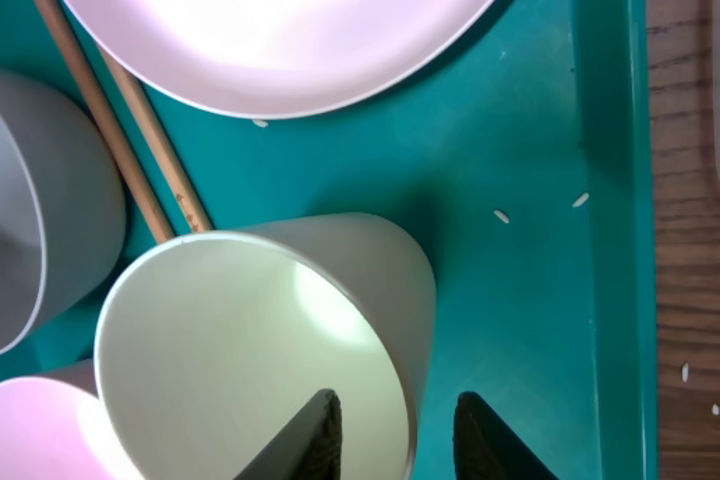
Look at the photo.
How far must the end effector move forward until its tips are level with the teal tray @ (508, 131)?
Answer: around 0.081m
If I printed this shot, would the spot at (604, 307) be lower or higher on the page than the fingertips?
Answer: higher
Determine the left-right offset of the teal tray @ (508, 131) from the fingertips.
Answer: right: 0.037m
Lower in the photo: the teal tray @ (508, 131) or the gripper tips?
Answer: the gripper tips
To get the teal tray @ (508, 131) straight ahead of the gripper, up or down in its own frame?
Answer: up
